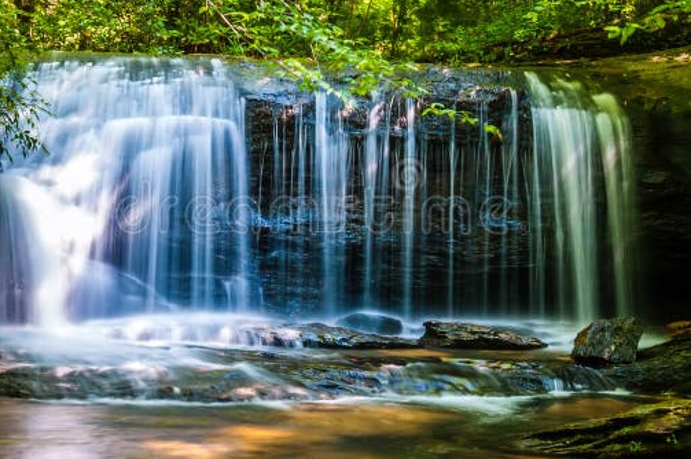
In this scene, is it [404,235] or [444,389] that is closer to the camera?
[444,389]

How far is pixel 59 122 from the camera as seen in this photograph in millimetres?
9537

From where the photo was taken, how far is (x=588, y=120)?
33.1 ft

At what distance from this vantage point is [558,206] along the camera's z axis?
1021 cm

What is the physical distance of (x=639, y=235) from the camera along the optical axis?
10218 mm

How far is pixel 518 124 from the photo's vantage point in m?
10.1

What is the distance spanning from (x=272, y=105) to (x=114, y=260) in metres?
3.06

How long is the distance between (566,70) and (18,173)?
8195 mm

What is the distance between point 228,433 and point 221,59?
731 cm

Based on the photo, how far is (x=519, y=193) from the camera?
10200 mm

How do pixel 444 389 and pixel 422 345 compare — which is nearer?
pixel 444 389

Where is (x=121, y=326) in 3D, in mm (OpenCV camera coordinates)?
(-2600, 1119, 8047)

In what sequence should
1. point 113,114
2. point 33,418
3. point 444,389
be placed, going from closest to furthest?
point 33,418, point 444,389, point 113,114

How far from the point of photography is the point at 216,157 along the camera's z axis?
9.71m

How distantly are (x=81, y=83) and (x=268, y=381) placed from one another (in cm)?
623

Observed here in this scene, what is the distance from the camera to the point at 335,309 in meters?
10.1

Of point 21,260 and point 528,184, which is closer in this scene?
point 21,260

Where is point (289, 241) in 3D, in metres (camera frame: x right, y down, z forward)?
(-0.82, 0.16, 10.03)

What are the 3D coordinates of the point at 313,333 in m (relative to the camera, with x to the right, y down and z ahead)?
(-0.36, 1.17, 7.95)

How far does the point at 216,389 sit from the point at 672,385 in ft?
13.4

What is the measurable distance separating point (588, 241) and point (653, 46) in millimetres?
4385

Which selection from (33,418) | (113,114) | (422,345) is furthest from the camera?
(113,114)

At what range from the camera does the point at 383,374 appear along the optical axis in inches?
246
